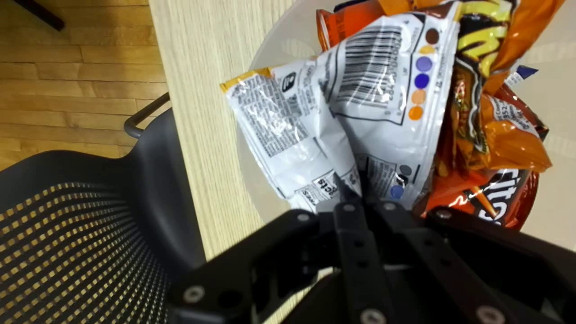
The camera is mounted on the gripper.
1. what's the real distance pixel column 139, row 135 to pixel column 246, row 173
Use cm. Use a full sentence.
The 3D distance between pixel column 139, row 135 and pixel column 246, row 173 comes to 53.6 centimetres.
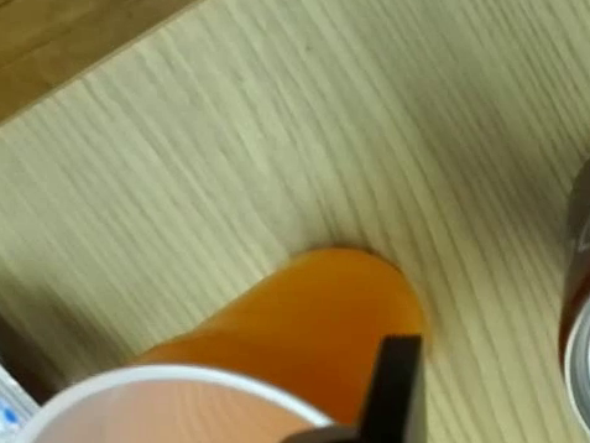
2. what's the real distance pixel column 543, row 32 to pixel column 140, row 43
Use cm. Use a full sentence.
The 3D distance between pixel column 543, row 32 and pixel column 140, row 43 comes to 12.3 centimetres.
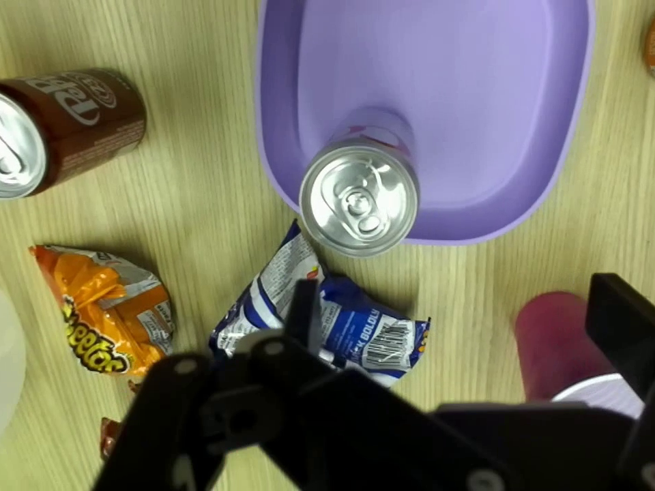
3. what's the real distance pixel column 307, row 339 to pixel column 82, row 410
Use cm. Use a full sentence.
The 3D distance between pixel column 307, row 339 and pixel column 82, row 410 comes to 40.5 centimetres.
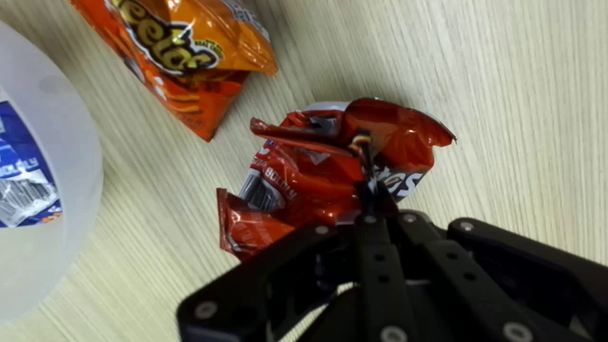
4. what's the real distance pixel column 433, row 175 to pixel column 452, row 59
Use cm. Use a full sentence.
The 3D distance between pixel column 433, row 175 and pixel column 452, row 59 comes to 7.9 centimetres.
